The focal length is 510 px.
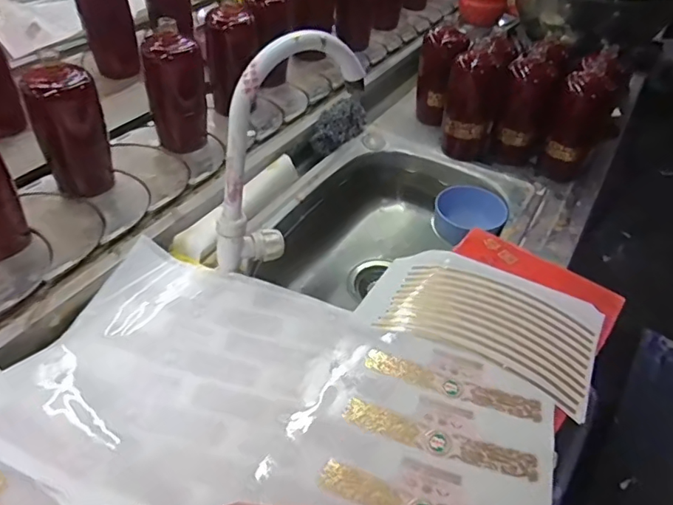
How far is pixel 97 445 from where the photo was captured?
1.570ft

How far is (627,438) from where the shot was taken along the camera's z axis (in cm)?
94.4

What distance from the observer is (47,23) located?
1.118 m

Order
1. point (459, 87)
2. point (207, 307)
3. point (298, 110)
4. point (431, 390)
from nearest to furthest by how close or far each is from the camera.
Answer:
point (431, 390) → point (207, 307) → point (459, 87) → point (298, 110)

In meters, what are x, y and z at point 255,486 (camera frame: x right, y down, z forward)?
(-0.071, 0.207, 0.464)

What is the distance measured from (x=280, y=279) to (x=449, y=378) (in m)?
0.486

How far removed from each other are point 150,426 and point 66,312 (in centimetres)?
17.8

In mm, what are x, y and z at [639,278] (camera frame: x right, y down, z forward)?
(1144, 98, 1884)

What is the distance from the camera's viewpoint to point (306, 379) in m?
0.542

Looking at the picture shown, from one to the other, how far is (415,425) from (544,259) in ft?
1.070

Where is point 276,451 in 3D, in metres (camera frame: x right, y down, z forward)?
(-0.055, 0.186, 0.488)

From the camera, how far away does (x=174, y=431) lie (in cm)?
50.1

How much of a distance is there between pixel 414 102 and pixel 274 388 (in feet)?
2.232

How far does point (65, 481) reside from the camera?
446mm

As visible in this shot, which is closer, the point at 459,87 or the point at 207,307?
the point at 207,307

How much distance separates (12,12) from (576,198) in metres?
1.229

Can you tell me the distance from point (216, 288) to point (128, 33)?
609mm

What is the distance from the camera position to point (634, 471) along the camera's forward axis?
90.3 centimetres

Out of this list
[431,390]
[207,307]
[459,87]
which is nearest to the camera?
[431,390]

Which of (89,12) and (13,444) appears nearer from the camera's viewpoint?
(13,444)

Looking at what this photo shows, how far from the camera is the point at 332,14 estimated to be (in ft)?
3.534

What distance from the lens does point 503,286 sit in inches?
25.90

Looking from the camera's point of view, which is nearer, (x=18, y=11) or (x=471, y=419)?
(x=471, y=419)
